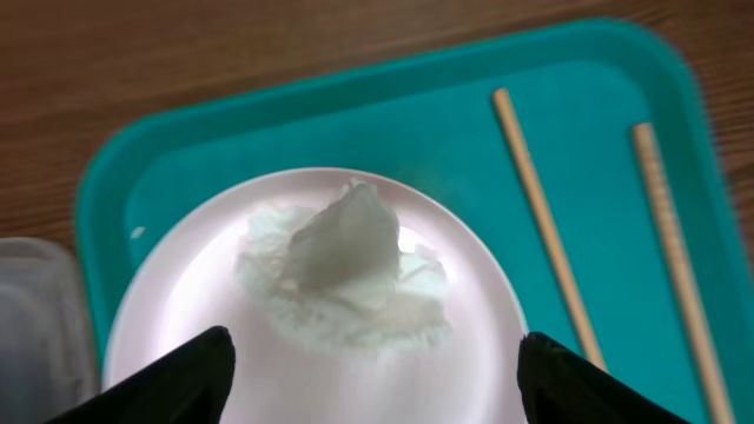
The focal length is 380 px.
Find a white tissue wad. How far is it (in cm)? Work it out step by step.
Pixel: (351, 312)
Endpoints: (239, 278), (436, 260)
Span in the image = √((436 - 239)² + (278 - 260)²) = 198 px
True span ≈ 9.8 cm
Depth = focal length × true span / span in the image = 380 × 9.8 / 198 = 18.8 cm
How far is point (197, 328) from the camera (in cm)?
18.5
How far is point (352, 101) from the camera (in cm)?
19.5
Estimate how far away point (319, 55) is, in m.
0.20
